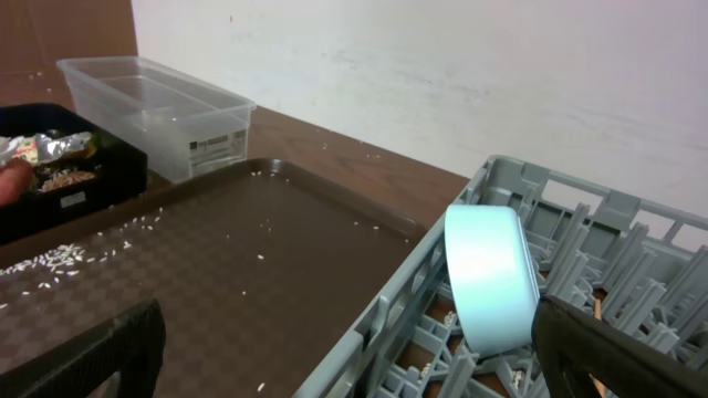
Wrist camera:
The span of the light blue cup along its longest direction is 3.9 inches.
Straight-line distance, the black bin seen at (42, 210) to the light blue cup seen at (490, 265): 16.3 inches.
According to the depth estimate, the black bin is 13.8 inches from the camera.
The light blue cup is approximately 2.1 inches in width.
